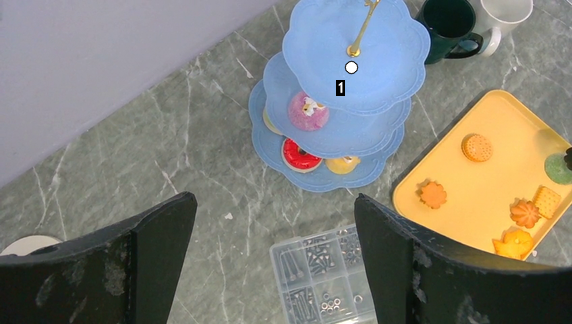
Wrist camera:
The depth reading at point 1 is 12 inches.
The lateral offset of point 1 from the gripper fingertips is 3 inches to the right.
